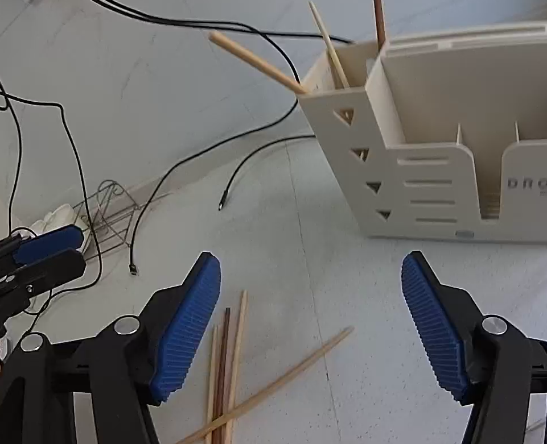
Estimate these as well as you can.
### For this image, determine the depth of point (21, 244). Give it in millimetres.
215

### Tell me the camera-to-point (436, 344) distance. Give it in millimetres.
81

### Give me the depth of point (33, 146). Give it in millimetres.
520

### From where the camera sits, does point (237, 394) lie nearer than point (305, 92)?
no

